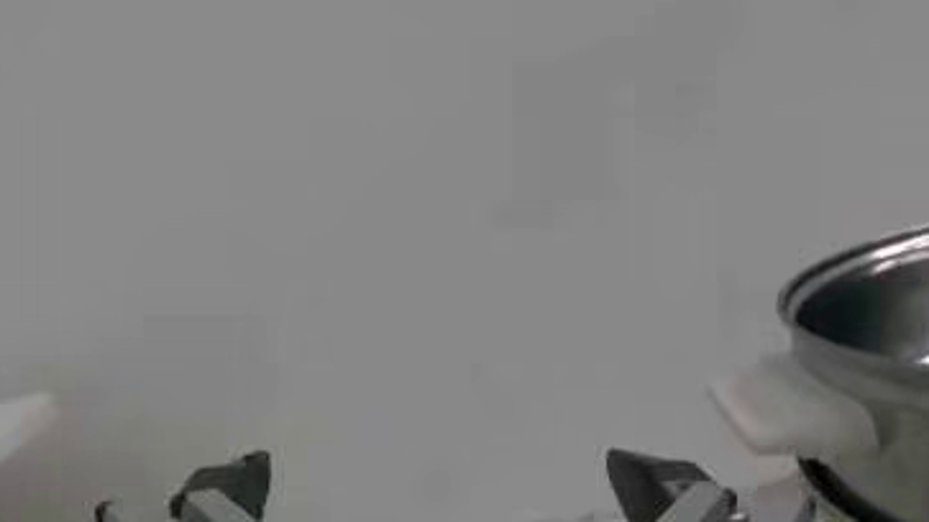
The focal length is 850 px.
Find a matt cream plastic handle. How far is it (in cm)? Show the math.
Location: (794, 418)
Endpoints: (717, 405), (861, 405)
Size in the image = 861 - 717 = 144 px
True size ≈ 5.8 cm
Distance = focal length · true size / size in the image = 850 · 5.8 / 144 = 34.2 cm
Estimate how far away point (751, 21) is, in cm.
63.2
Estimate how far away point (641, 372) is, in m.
0.681
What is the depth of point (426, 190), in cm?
67.4
